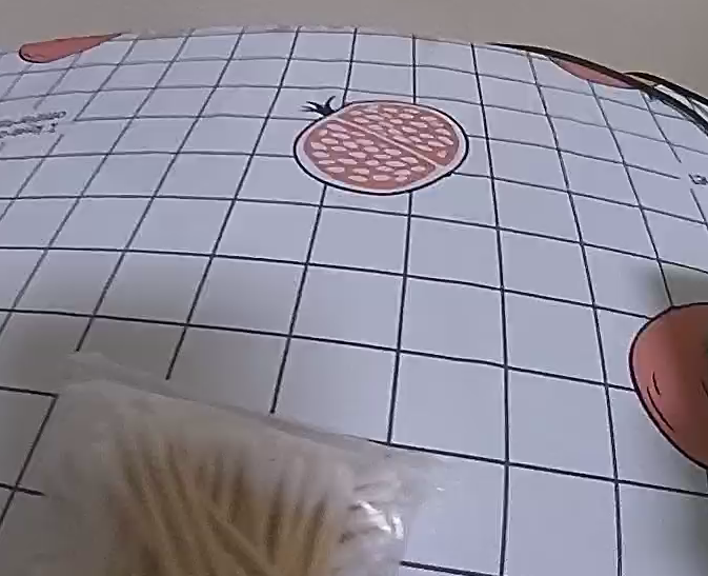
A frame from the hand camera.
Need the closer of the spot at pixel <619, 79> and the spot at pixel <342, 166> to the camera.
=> The spot at pixel <342, 166>.
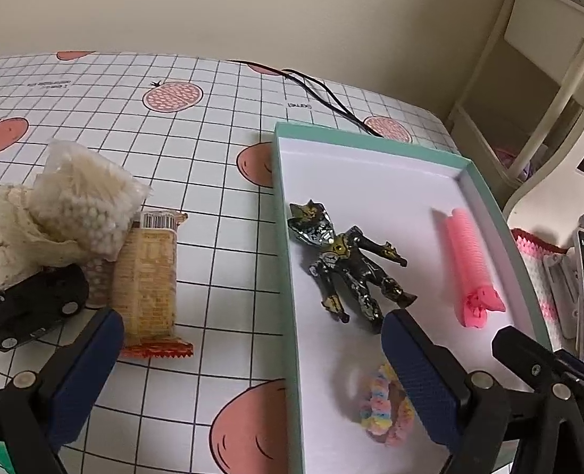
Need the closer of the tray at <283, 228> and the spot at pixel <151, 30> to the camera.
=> The tray at <283, 228>.
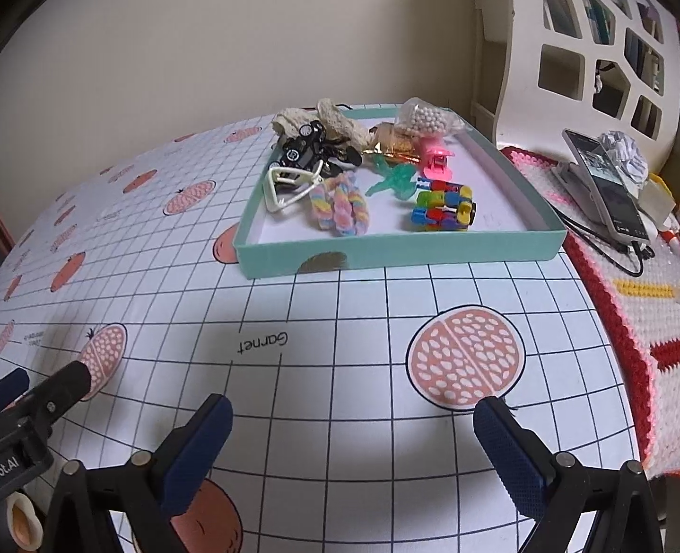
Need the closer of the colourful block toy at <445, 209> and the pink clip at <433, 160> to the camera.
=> The colourful block toy.
